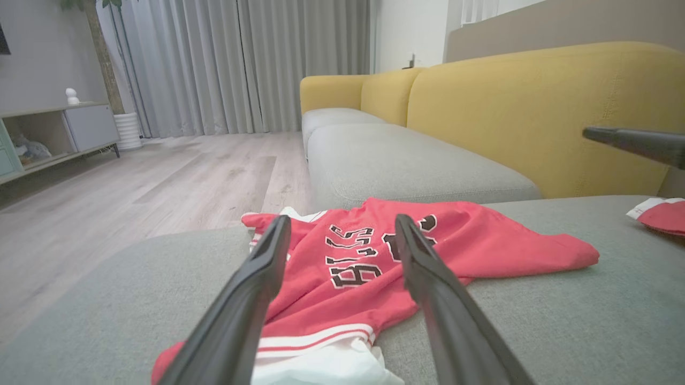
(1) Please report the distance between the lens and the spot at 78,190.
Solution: Approximately 157.8 centimeters.
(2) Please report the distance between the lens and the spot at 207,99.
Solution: Approximately 319.6 centimeters.
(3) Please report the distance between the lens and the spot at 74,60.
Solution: Approximately 218.7 centimeters.
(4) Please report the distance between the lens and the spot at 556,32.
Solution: Approximately 91.6 centimeters.
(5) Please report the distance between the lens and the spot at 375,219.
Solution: Approximately 39.5 centimeters.
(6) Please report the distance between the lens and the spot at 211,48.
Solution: Approximately 299.1 centimeters.
